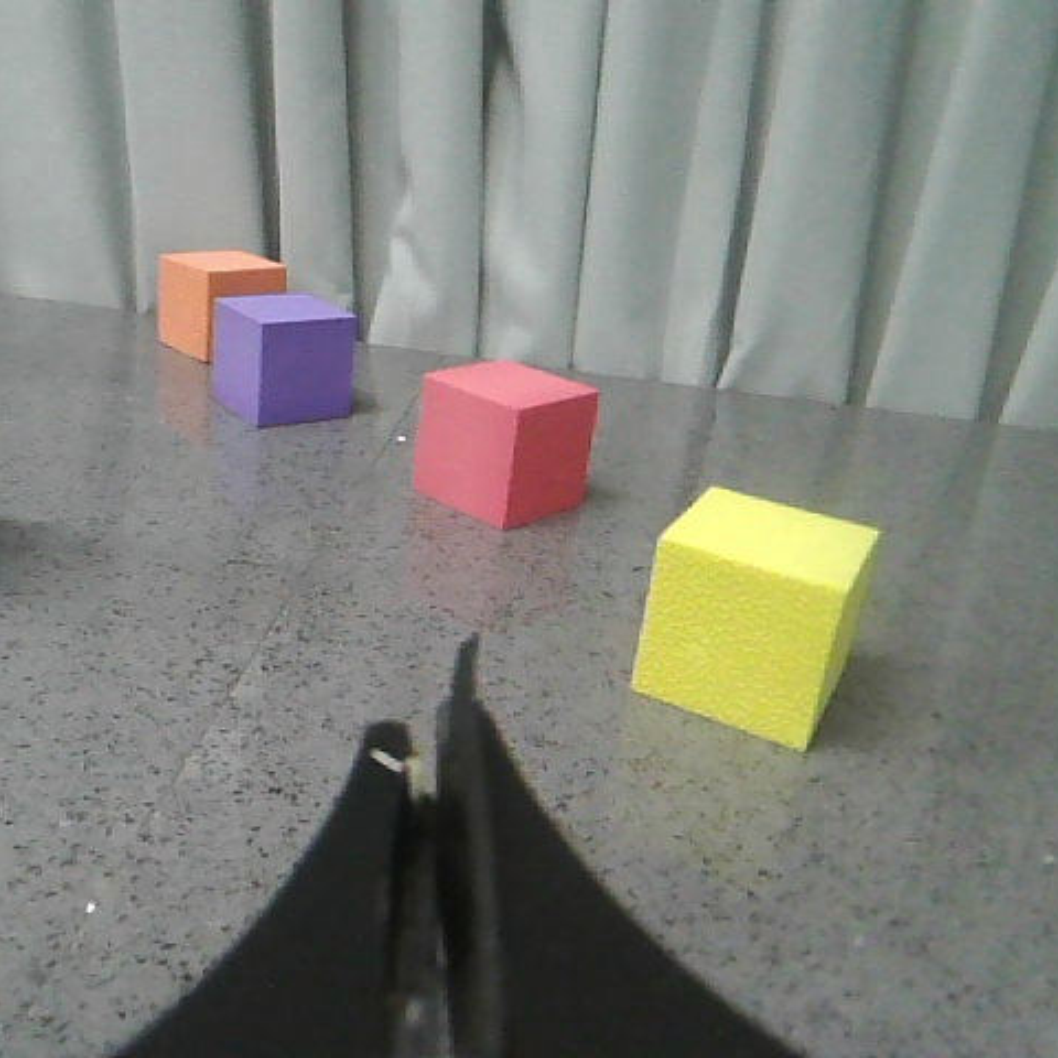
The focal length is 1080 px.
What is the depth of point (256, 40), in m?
0.748
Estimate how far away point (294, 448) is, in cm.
57.5
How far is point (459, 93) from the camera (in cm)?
72.4
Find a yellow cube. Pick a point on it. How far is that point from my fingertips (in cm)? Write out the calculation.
Where the fingertips would meet: pixel (439, 801), depth ≈ 11.7 cm
Yellow cube: pixel (759, 585), depth ≈ 34.3 cm
Forward = object depth - fingertip depth = 34.3 - 11.7 = 22.6 cm
Right of the fingertips ≈ 10.6 cm
Down from the fingertips ≈ -0.6 cm
Total distance = √(forward² + right² + down²) = √(22.6² + 10.6² + (-0.6)²) = 25.0 cm
